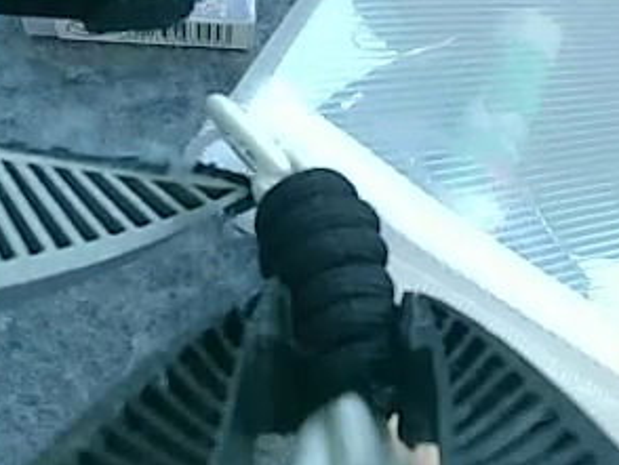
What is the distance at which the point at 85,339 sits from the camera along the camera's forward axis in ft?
0.754

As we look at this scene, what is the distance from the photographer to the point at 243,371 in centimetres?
10.9

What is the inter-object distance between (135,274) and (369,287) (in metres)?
0.125

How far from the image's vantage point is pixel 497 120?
0.831 ft

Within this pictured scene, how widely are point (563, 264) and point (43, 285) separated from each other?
140 mm

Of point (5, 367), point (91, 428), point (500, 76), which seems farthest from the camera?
point (500, 76)

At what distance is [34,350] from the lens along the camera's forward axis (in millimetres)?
228

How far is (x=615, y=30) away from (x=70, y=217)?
19.3cm

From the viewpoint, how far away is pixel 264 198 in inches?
5.32

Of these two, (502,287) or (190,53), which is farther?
(190,53)

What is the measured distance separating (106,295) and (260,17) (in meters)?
0.089

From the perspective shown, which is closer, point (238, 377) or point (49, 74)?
point (238, 377)

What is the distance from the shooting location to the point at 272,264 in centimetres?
13.1

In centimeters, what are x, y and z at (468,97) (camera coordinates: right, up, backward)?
(4.3, 3.7, -25.4)

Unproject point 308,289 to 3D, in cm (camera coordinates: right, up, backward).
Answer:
(0.0, -0.7, -12.3)

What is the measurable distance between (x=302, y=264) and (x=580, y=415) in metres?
0.043

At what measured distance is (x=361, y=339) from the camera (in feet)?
0.390

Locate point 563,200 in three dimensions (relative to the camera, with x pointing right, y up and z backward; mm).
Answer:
(65, 8, -241)

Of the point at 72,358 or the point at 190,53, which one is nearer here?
the point at 72,358

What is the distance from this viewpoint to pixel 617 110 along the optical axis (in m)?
0.256

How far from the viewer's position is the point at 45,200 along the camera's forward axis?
0.439 ft

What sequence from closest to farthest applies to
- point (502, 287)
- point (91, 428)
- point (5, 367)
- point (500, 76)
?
point (91, 428)
point (502, 287)
point (5, 367)
point (500, 76)

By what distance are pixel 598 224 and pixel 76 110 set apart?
138 millimetres
